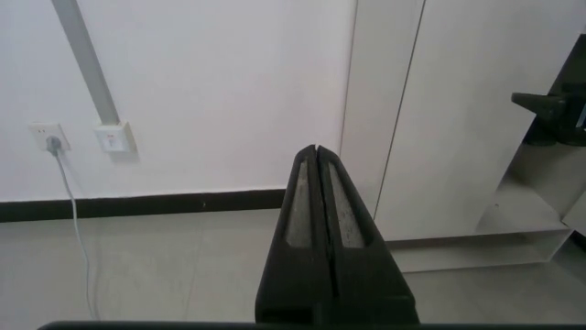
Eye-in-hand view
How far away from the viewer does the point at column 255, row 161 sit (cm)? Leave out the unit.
69.0
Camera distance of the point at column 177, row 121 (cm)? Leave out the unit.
61.5
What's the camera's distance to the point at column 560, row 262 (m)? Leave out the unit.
0.704
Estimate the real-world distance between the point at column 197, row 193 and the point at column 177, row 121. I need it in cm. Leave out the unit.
18.6
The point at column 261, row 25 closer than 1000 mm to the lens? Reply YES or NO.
YES
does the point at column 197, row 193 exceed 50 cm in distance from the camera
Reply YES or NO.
YES
